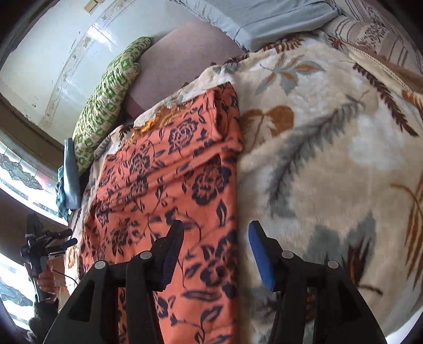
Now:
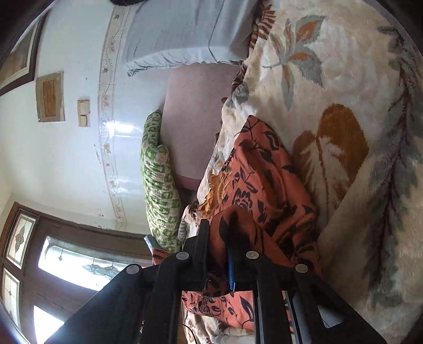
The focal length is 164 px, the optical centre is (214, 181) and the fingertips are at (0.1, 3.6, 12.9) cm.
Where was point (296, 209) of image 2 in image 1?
[231, 139]
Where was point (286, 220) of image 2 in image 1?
[221, 142]
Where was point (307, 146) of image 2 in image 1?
[254, 116]
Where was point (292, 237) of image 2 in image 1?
[220, 153]
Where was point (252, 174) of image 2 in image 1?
[212, 109]
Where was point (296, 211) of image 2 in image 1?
[230, 140]
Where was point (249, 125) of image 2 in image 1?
[225, 86]
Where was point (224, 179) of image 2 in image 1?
[175, 113]
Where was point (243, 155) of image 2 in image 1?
[212, 97]
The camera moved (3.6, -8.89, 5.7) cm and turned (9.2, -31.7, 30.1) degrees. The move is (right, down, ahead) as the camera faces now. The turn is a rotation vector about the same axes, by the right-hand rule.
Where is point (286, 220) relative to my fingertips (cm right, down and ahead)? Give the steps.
Match in image 1: (221, 142)
Lens distortion: small
Corrected for the turn = (221, 142) rotated by (-9.2, 31.7, -30.1) degrees = (300, 141)
Parallax in y = 141 − 220 = -79 px
Pixels from centre = 141 − 181 = -40 px
Depth = (focal length × move down − pixels from centre × move ahead) / parallax = (164 × (-8.89) − (-40) × 5.7) / (-79) = (-1457.96 − (-228)) / (-79) = -1229.96 / (-79) = 15.6 cm
Right of the camera ≈ 7.5 cm
Down from the camera ≈ 4.0 cm
From the fingertips = (right, down, depth) − fingertips = (7.5, 4.0, 15.6) − (0.1, 3.6, 12.9) = (7.4, 0.4, 2.7) cm
Would closing now pinch that exact spot? no
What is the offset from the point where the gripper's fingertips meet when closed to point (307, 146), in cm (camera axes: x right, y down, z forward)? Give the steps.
Match in image 1: (254, 116)
Lens distortion: too large to triangulate
Estimated depth ≈ 15.9 cm
Right of the camera ≈ 10.5 cm
Down from the camera ≈ -3.9 cm
From the fingertips = (right, down, depth) − fingertips = (10.5, -3.9, 15.9) − (0.1, 3.6, 12.9) = (10.4, -7.5, 3.0) cm
Would closing now pinch that exact spot? no
